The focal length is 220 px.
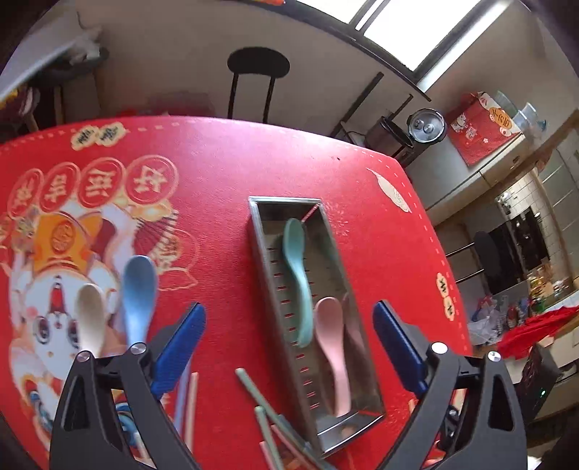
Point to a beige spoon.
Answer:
(90, 311)

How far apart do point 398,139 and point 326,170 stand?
0.921 metres

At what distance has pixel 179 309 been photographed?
190mm

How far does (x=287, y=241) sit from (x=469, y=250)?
11.250 feet

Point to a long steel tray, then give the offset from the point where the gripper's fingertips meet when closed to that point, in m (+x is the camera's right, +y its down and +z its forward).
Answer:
(260, 253), offset (-0.026, -0.022, 0.082)

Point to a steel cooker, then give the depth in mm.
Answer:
(425, 127), 1098 mm

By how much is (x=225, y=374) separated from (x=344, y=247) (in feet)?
0.753

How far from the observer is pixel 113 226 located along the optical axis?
7.45 inches

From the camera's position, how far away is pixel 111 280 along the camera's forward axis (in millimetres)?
168

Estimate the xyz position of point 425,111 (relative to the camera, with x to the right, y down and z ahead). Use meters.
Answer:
(0.887, -0.830, 1.052)

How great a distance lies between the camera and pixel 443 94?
1.070 m

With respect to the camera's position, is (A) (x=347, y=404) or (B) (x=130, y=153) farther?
(B) (x=130, y=153)

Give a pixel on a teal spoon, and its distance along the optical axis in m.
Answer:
(298, 278), 0.243 m

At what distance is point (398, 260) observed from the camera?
0.364 metres

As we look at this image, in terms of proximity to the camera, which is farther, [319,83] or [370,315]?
[319,83]

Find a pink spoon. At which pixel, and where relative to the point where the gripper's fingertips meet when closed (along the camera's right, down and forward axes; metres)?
(332, 344), offset (0.050, 0.079, 0.094)

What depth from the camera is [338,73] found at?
0.911m

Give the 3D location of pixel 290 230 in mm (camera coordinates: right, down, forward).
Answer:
(3, -12, 261)

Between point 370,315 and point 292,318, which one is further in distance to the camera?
point 370,315

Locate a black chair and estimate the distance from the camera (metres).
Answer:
[257, 69], 0.609 metres

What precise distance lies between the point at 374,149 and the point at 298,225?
3.670ft

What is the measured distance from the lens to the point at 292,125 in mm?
1225

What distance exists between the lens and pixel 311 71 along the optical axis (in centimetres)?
88.1
